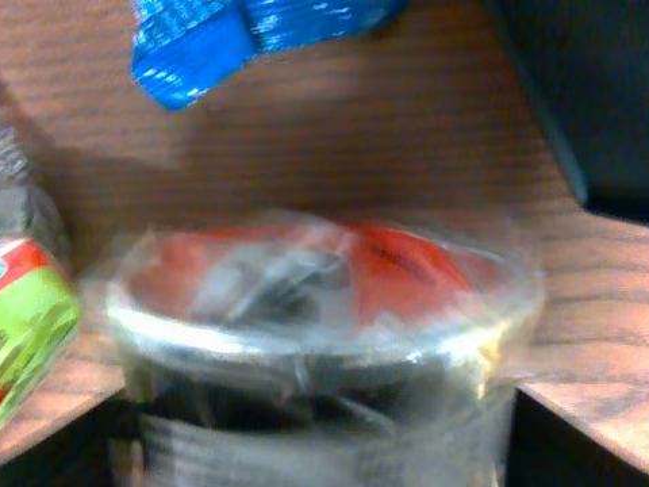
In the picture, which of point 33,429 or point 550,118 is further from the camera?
point 33,429

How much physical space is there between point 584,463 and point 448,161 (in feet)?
0.220

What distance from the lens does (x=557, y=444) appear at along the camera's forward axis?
0.069 meters

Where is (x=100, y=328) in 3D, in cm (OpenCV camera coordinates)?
(-6.1, 2.3, 11.8)

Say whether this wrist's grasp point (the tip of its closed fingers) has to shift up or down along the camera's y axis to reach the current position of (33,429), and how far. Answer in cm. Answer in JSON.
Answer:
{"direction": "down", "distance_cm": 2.0}

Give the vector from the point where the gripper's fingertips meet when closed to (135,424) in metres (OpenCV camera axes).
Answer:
(-0.035, 0.001, -0.010)

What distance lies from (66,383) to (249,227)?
0.230ft

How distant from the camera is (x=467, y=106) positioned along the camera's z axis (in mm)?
103

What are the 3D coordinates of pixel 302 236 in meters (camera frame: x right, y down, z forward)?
(-0.005, -0.002, 0.105)

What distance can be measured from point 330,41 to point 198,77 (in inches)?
1.27

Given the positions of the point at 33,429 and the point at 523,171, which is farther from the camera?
the point at 33,429

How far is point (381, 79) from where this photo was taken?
0.103 m

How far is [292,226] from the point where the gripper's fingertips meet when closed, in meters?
0.040

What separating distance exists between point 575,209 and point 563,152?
1.4cm

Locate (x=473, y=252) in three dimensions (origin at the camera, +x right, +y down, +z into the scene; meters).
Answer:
(0.037, 0.002, 0.108)

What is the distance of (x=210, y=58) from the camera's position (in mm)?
90

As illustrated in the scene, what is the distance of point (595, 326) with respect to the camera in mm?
111

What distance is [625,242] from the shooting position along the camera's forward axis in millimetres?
107

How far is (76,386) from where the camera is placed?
12.2 cm

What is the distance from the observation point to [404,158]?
10.6cm

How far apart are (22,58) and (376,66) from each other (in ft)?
0.284

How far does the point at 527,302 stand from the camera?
11.0 centimetres

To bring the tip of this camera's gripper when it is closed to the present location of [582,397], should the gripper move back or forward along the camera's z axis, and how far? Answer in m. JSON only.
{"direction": "forward", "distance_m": 0.020}
